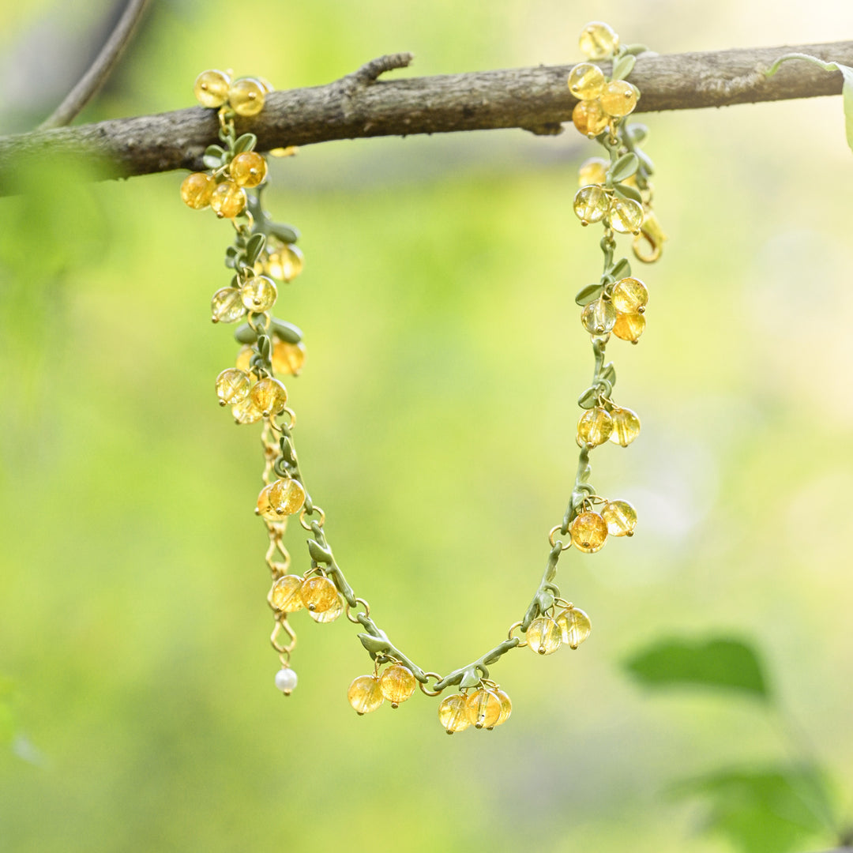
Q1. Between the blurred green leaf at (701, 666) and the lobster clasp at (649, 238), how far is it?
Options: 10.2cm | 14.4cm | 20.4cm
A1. 10.2cm

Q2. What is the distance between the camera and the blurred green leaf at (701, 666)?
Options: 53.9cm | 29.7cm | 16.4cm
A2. 29.7cm

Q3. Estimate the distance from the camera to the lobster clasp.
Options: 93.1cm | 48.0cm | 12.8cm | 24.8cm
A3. 24.8cm

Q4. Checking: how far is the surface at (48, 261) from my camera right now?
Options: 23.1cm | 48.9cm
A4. 23.1cm

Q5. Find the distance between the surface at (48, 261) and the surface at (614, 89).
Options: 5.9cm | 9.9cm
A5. 9.9cm

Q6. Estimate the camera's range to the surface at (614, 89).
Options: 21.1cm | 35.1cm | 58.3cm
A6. 21.1cm

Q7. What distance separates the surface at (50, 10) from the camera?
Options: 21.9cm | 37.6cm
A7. 37.6cm

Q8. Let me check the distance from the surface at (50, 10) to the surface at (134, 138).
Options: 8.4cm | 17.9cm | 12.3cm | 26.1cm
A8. 17.9cm

